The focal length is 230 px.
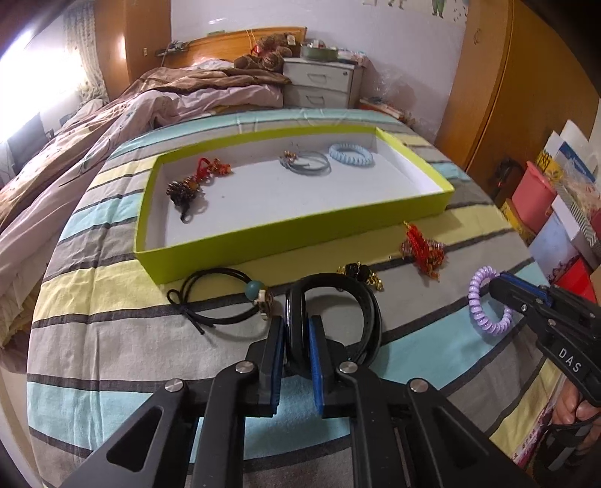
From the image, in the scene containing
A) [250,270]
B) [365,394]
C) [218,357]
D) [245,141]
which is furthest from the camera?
[245,141]

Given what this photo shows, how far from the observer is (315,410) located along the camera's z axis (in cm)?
10.4

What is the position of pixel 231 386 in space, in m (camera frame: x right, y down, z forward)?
(-0.021, 0.039, 0.064)

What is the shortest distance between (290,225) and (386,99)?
1.625 metres

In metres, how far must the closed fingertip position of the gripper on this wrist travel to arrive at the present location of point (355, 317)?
0.037

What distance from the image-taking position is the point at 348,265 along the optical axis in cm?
15.5

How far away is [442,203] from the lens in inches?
7.62

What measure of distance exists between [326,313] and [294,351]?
0.041m

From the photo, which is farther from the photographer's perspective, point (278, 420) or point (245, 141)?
point (245, 141)

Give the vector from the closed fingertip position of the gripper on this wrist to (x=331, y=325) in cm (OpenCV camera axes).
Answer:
(2.1, 0.3, 0.6)

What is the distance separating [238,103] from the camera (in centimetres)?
83.6

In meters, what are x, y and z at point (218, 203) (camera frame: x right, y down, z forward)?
(-0.071, -0.053, 0.193)

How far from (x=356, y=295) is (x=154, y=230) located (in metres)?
0.160

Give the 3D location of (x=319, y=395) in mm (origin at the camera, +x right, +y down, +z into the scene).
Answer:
(7, 43, 65)

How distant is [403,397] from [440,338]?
3.65 inches

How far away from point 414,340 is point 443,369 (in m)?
0.030

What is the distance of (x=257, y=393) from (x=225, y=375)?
0.50 inches

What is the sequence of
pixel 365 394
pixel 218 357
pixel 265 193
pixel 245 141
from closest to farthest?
pixel 365 394 < pixel 218 357 < pixel 265 193 < pixel 245 141

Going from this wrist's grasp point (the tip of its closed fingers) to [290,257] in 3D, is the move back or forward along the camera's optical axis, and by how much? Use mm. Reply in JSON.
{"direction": "forward", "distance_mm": 34}

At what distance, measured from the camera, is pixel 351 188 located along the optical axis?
21.7 cm

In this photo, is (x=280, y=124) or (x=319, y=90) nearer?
(x=280, y=124)

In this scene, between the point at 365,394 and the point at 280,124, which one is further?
the point at 280,124

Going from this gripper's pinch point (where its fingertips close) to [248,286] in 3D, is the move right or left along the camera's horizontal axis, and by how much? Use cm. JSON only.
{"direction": "left", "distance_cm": 3.0}

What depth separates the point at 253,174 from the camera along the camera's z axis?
8.75 inches

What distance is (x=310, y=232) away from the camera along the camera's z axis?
0.157m

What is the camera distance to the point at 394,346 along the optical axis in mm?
128

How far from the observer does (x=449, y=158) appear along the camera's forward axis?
92.1 cm
